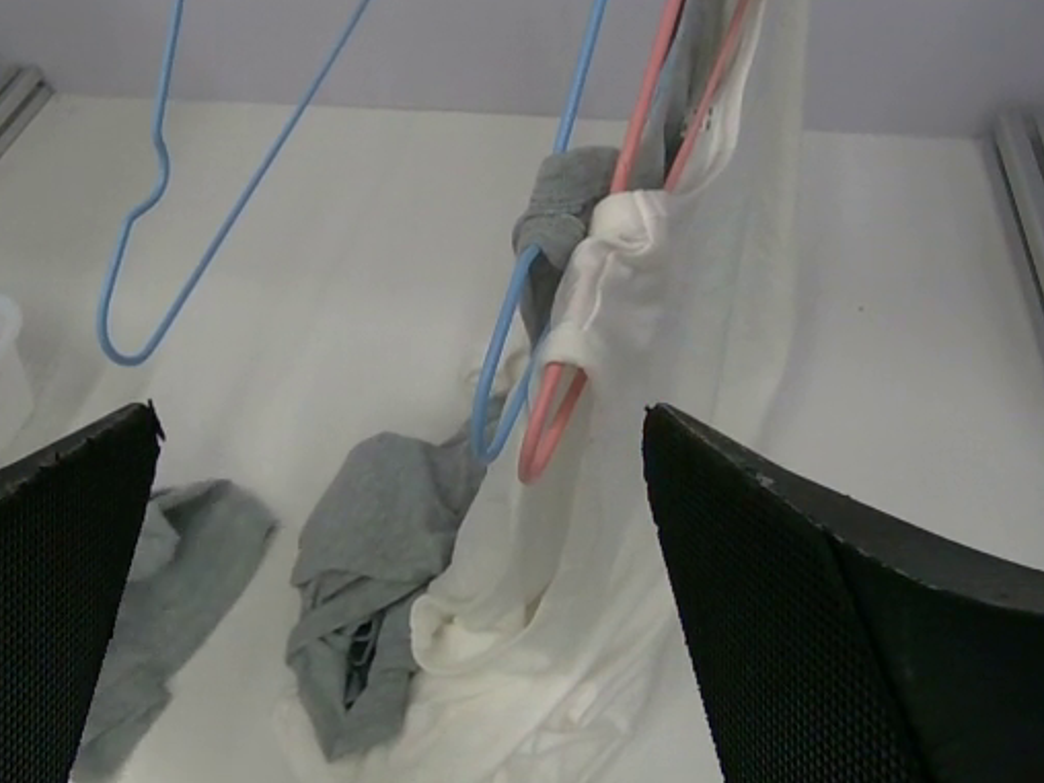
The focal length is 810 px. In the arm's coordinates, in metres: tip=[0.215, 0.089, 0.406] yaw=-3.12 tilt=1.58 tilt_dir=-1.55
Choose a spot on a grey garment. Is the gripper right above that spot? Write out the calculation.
Grey garment: pixel (379, 535)
Going straight down, the gripper lands: below the picture
Gap right in the picture: about -0.067 m
Gap up in the picture: about 0.131 m
Picture right, in the arm's axes = (cos(yaw), sin(yaw)) = (cos(-3.12), sin(-3.12)) = (-1.000, -0.022)
Picture up, in the arm's axes = (-sin(yaw), cos(yaw)) = (0.022, -1.000)
Move = gap right * picture right + gap up * picture up = -0.067 * (-1.000, -0.022) + 0.131 * (0.022, -1.000) = (0.070, -0.130) m
Goal = tip + move = (0.215, 0.089) + (0.070, -0.130) = (0.285, -0.041) m
Length of the move = sqrt(0.070^2 + (-0.130)^2) = 0.148 m
Lined up (within 0.02 m)? 0.148 >= 0.02, so no
